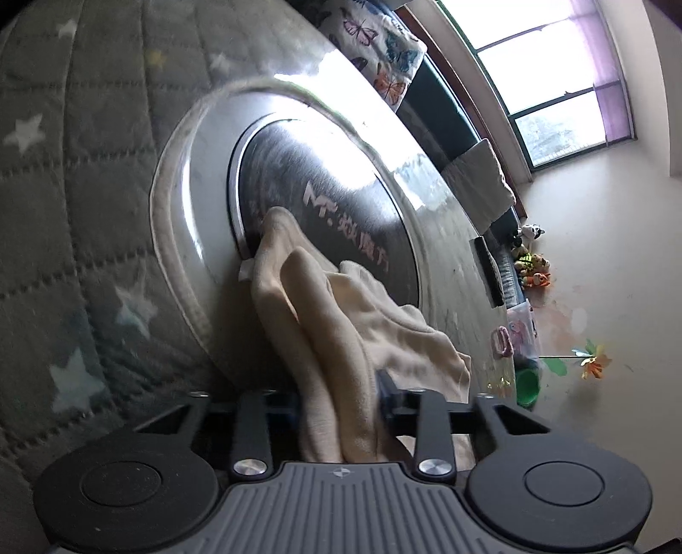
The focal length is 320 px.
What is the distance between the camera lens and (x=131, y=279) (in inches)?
4.44

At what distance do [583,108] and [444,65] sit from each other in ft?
5.123

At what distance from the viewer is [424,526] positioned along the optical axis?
0.046 meters

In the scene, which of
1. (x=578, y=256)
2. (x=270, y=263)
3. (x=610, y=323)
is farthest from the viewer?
(x=578, y=256)

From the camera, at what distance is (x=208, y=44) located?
176mm

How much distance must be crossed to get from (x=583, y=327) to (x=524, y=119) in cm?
187.4

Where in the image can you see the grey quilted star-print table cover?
[64, 221]

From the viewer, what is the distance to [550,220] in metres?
2.266

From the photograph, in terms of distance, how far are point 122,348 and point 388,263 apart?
24.1 cm

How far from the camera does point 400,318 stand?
22.0 cm

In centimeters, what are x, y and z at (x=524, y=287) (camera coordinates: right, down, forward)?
(140.2, -10.0, 216.1)

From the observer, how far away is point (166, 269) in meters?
0.128

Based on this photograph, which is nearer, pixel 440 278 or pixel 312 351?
pixel 312 351

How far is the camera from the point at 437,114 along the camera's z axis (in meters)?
1.571

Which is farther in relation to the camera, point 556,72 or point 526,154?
point 526,154

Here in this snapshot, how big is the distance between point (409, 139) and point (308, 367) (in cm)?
49.2

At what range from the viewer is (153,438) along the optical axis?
0.207 ft

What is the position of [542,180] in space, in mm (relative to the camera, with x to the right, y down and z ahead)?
(1946, -1163, 2484)
